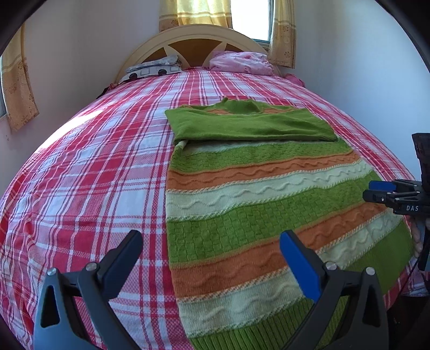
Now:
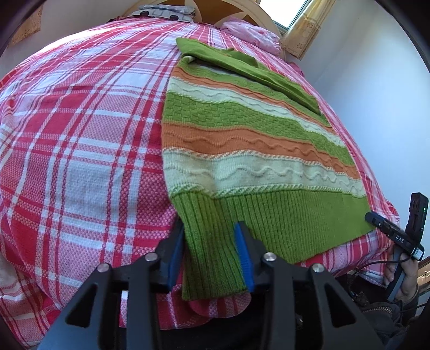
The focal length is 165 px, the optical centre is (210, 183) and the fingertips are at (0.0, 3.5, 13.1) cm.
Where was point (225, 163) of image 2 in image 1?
[238, 296]
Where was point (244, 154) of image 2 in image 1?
[257, 284]
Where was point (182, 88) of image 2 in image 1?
[181, 207]
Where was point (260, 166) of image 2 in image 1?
[275, 289]
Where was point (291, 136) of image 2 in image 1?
[311, 219]
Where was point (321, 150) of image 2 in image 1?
[347, 209]
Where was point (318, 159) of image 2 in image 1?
[344, 230]
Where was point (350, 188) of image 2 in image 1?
[384, 230]
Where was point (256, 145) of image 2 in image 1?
[269, 265]
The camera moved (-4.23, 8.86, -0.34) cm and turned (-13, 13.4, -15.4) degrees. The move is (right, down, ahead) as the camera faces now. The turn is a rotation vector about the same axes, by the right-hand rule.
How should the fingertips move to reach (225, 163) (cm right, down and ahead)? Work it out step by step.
Same point in image 1: (238, 296)
Lens distortion: too large to triangulate
Estimated depth: about 14.1 cm
Right of the camera = (x - centre x) * depth / focal length = (225 - 210) * 14.1 / 165 = 1.3 cm
Down from the camera = (y - centre y) * depth / focal length = (163 - 183) * 14.1 / 165 = -1.7 cm
From the fingertips = (right, down, depth) - fingertips = (1.3, -1.7, 14.1) - (0.0, 3.5, 13.1) = (1.3, -5.2, 1.0) cm
Would the fingertips close on that exact spot? no
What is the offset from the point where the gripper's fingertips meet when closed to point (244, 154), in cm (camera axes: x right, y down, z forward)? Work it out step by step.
Same point in image 1: (257, 284)
Lens distortion: too large to triangulate
Estimated depth: about 14.7 cm
Right of the camera: about 3.2 cm
Down from the camera: about -2.6 cm
From the fingertips = (right, down, depth) - fingertips = (3.2, -2.6, 14.7) - (0.0, 3.5, 13.1) = (3.2, -6.1, 1.6) cm
Would the fingertips close on that exact spot? no
